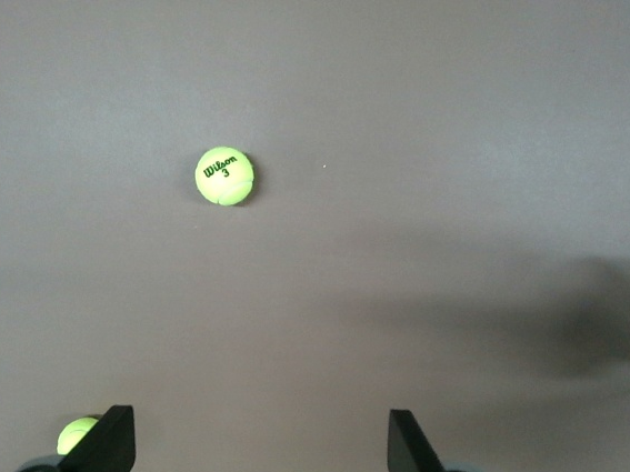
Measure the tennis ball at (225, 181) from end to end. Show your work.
True span ≈ 6.6 cm
Edge pixels: (225, 147), (225, 204)
Span in the image = 204 − 147 = 57 px
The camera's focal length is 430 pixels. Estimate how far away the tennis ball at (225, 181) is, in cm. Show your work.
Depth = focal length × true span ÷ span in the image = 430 × 6.6 ÷ 57 = 49.8 cm
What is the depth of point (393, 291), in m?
0.58
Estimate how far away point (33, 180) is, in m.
0.56
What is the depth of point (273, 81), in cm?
52.6
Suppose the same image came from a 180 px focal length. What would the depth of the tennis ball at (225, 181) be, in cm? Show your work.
Depth = focal length × true span ÷ span in the image = 180 × 6.6 ÷ 57 = 20.8 cm
